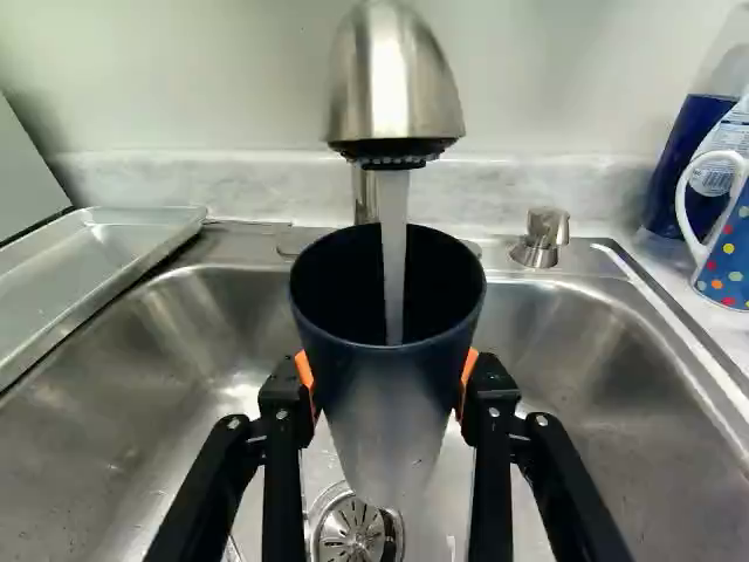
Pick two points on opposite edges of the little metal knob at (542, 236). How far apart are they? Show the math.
True size ≈ 6.9 cm
Opposite edges: (529, 267), (556, 208)
Apparent size = √((556 − 529)² + (267 − 208)²) = 65 px
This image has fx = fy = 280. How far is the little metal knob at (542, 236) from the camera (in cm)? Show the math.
Distance = focal length × true size ÷ apparent size = 280 × 6.9 ÷ 65 = 29.7 cm
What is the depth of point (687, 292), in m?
0.281
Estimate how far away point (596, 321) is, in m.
0.284
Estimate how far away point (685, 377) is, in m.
0.220
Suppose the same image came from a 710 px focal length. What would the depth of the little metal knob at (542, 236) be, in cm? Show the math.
Distance = focal length × true size ÷ apparent size = 710 × 6.9 ÷ 65 = 75.4 cm
